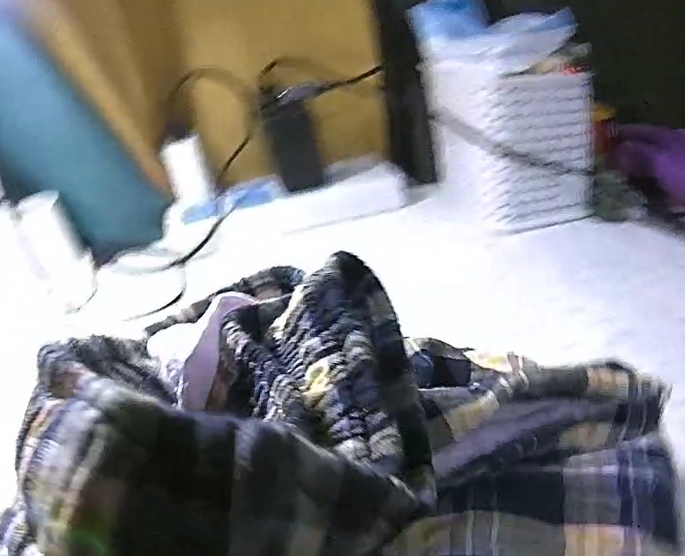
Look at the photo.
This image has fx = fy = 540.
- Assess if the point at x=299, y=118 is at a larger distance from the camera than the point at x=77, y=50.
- Yes
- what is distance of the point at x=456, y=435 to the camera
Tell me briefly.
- Looks like 0.121 meters.
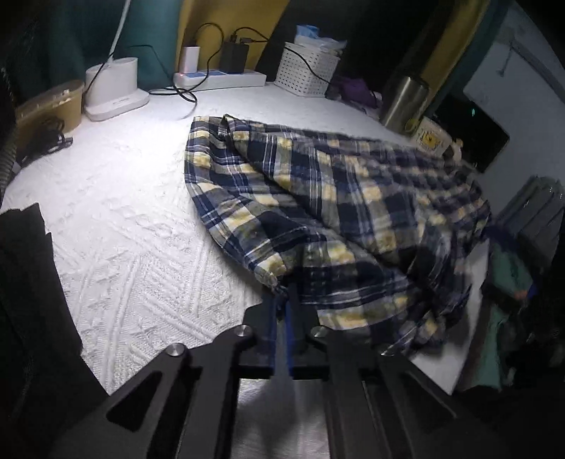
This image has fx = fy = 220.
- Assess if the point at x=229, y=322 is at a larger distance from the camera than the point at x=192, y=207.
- No
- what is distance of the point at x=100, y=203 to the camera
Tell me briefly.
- Looks like 0.125 meters.
